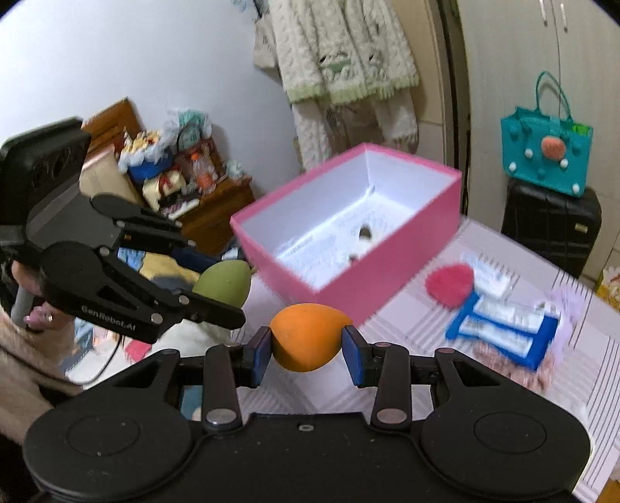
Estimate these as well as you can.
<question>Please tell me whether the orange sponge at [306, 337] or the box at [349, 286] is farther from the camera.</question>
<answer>the box</answer>
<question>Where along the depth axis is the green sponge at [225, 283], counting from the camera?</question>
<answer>196 mm</answer>
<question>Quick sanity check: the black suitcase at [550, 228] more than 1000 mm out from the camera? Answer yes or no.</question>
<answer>no</answer>
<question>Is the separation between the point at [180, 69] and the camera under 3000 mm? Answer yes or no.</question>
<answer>yes</answer>
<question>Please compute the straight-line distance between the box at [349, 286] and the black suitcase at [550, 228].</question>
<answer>794 mm</answer>
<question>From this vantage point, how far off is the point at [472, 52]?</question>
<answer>638 mm</answer>
